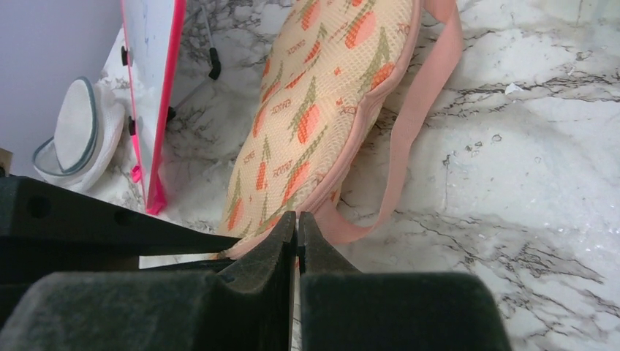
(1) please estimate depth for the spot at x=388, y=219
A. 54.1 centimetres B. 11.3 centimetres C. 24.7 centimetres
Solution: C
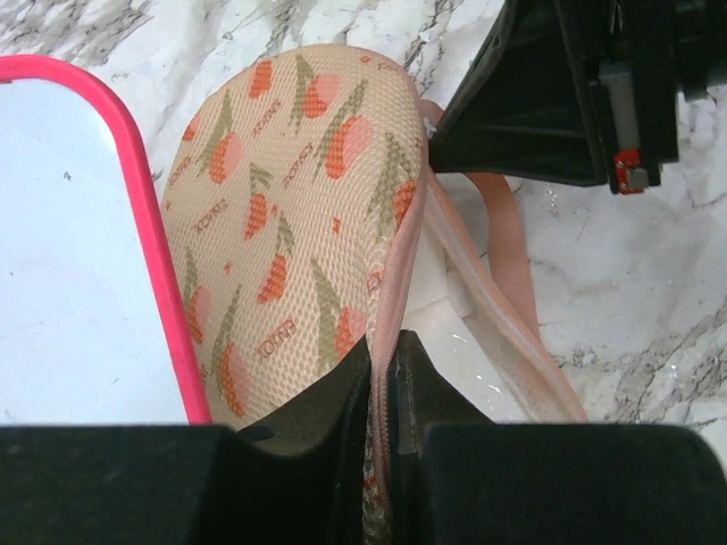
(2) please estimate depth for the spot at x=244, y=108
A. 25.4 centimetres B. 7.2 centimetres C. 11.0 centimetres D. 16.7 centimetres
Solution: A
